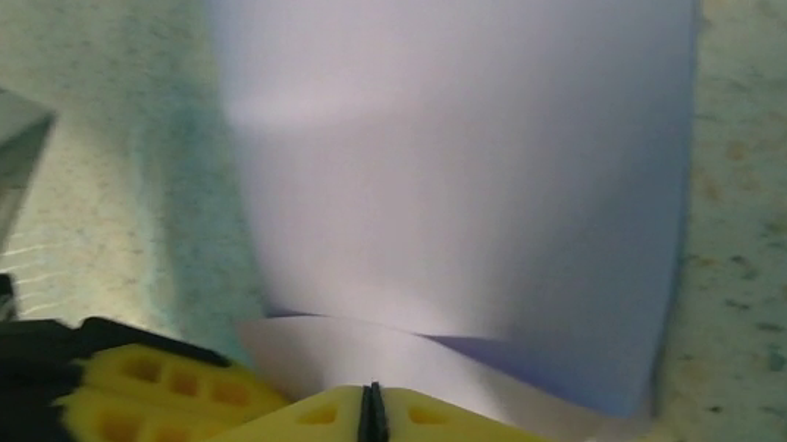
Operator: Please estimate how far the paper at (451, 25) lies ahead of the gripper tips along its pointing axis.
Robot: 3.3 centimetres more.
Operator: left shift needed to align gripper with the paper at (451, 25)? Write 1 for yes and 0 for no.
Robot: 0
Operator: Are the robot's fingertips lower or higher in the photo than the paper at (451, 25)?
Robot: The robot's fingertips are lower in the photo.
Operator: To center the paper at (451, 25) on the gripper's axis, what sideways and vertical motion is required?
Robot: Shift 1.3 centimetres to the right and 5.6 centimetres up.
